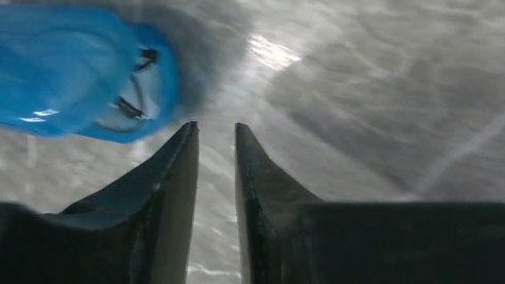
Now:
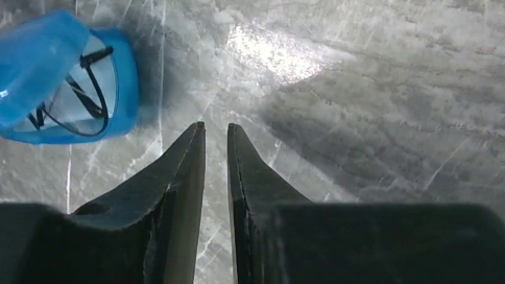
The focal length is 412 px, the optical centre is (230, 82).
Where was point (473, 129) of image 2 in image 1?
[445, 13]
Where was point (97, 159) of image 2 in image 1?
hidden
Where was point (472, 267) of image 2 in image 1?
on the gripper
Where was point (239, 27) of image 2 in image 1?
out of view
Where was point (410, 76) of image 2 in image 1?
out of view
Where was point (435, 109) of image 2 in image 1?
out of view
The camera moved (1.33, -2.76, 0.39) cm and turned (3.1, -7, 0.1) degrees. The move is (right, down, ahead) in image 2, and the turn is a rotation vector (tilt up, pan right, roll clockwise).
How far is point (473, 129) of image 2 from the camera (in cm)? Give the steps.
Match in image 1: (445, 13)
Lens distortion: small
Without the rotation = (445, 13) rotated by (-3.1, 7, -0.1) degrees = (512, 31)
Disparity in y = 31 − 129 = -98 px
Pixels from centre = 31 − 82 = -51 px
Depth = (focal length × move down − pixels from centre × move ahead) / disparity = (412 × (-2.76) − (-51) × 0.39) / (-98) = (-1137.12 − (-19.89)) / (-98) = -1117.23 / (-98) = 11.4 cm
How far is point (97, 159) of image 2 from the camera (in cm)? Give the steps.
Match in image 1: hidden, so can't triangulate
Depth by eye ≈ 24.8 cm
